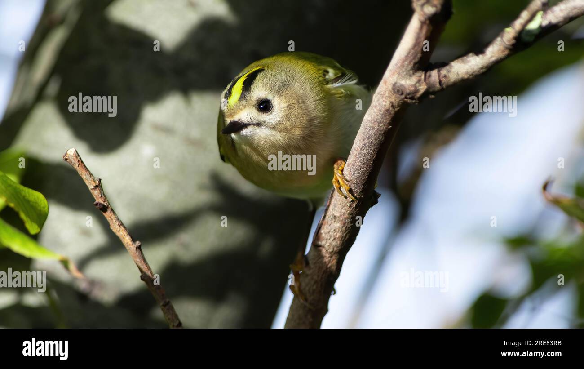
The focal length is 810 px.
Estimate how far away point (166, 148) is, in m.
0.280
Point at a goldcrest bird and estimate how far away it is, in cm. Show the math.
Position in the image: (292, 124)
Opposite edges: (250, 181), (338, 63)
Apparent size = √((338 - 250)² + (181 - 63)²) = 147 px
Real size ≈ 5.0 cm
Distance = focal length × real size / apparent size = 810 × 5.0 / 147 = 27.6 cm
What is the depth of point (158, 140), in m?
0.279
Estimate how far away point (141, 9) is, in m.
0.282
